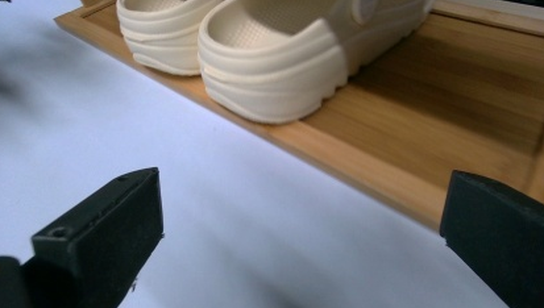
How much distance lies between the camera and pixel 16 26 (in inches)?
13.19

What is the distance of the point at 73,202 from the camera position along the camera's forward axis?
6.96 inches

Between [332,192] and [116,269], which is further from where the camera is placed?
[332,192]

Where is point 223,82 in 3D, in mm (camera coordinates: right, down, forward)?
(-30, -44, 177)

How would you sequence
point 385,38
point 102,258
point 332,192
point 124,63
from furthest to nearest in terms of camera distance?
point 124,63 > point 385,38 > point 332,192 > point 102,258

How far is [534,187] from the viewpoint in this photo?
0.15m

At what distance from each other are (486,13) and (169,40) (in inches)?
10.69

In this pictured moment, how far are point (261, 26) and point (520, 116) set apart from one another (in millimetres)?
184

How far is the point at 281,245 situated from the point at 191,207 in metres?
0.06

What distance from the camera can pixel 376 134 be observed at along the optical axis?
0.597 feet

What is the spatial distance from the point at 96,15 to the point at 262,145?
275mm

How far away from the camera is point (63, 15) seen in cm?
32.1

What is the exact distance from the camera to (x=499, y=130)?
175 millimetres

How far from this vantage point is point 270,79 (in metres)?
0.17

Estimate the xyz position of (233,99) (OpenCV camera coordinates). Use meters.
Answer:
(-0.024, -0.035, 0.183)

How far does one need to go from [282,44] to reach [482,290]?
0.511 feet

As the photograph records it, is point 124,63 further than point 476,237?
Yes

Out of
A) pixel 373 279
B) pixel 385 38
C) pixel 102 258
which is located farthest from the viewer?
pixel 385 38

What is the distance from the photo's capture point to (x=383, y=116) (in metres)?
0.19

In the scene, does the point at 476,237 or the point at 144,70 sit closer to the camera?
the point at 476,237

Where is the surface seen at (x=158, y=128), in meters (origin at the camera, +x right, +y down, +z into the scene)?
(-0.083, -0.019, 0.209)

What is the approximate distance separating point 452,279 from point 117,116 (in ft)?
0.78

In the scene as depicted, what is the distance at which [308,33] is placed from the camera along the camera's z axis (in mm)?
162
